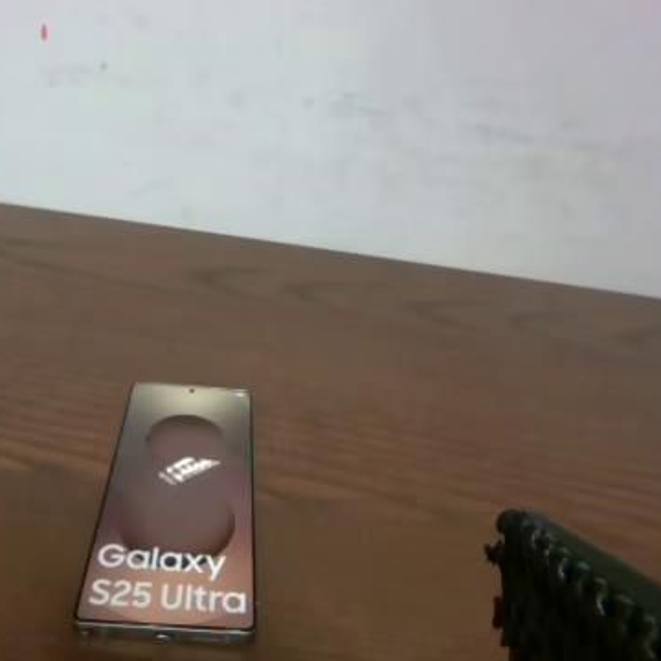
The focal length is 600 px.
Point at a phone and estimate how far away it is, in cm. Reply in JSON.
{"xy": [169, 586], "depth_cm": 25.7}
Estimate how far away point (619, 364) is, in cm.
50.2
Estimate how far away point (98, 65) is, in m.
0.525
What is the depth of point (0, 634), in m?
0.238
